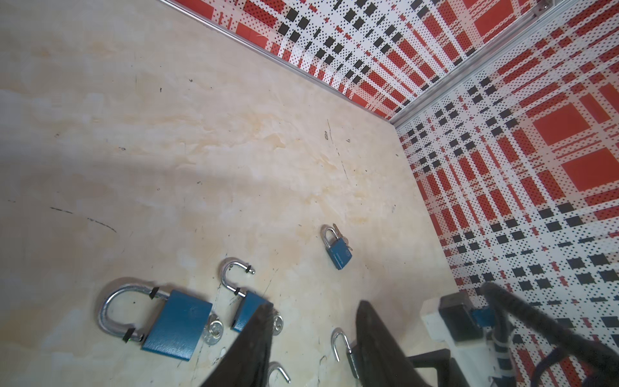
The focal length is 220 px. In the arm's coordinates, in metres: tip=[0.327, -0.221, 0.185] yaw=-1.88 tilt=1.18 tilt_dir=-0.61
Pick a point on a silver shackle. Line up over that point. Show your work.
Silver shackle: pixel (246, 266)
Spot straight below the gripper: (207, 338)
Offset right in the image ≈ 0.026 m
Offset up in the image ≈ 0.067 m
Image right, in the arm's axes = (cos(yaw), sin(yaw)) = (cos(-1.88), sin(-1.88)) = (-0.304, -0.953)
Image up, in the arm's axes = (-sin(yaw), cos(yaw)) = (0.953, -0.304)
Move = offset right * image right + offset up * image up = 0.026 * (-0.304, -0.953) + 0.067 * (0.953, -0.304) = (0.056, -0.045) m
New position = tip + move = (0.327, -0.221) + (0.056, -0.045) = (0.383, -0.266) m
Distance to move = sqrt(0.056^2 + (-0.045)^2) = 0.072 m
Already lined up (within 0.02 m)? 0.072 >= 0.02, so no
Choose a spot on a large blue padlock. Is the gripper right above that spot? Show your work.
Large blue padlock: pixel (185, 319)
Spot straight below the gripper: (207, 338)
Offset right in the image ≈ -0.024 m
Offset up in the image ≈ 0.013 m
Image right, in the arm's axes = (cos(yaw), sin(yaw)) = (cos(-1.88), sin(-1.88)) = (-0.304, -0.953)
Image up, in the arm's axes = (-sin(yaw), cos(yaw)) = (0.953, -0.304)
Move = offset right * image right + offset up * image up = -0.024 * (-0.304, -0.953) + 0.013 * (0.953, -0.304) = (0.020, 0.019) m
New position = tip + move = (0.327, -0.221) + (0.020, 0.019) = (0.347, -0.202) m
Distance to move = sqrt(0.020^2 + 0.019^2) = 0.028 m
Lined up (within 0.02 m)? 0.028 >= 0.02, so no
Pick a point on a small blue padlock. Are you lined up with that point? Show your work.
Small blue padlock: pixel (338, 249)
Spot straight below the gripper: (207, 338)
Offset right in the image ≈ 0.168 m
Offset up in the image ≈ 0.117 m
Image right, in the arm's axes = (cos(yaw), sin(yaw)) = (cos(-1.88), sin(-1.88)) = (-0.304, -0.953)
Image up, in the arm's axes = (-sin(yaw), cos(yaw)) = (0.953, -0.304)
Move = offset right * image right + offset up * image up = 0.168 * (-0.304, -0.953) + 0.117 * (0.953, -0.304) = (0.060, -0.196) m
New position = tip + move = (0.327, -0.221) + (0.060, -0.196) = (0.387, -0.417) m
Distance to move = sqrt(0.060^2 + (-0.196)^2) = 0.205 m
Lined up (within 0.02 m)? 0.205 >= 0.02, so no
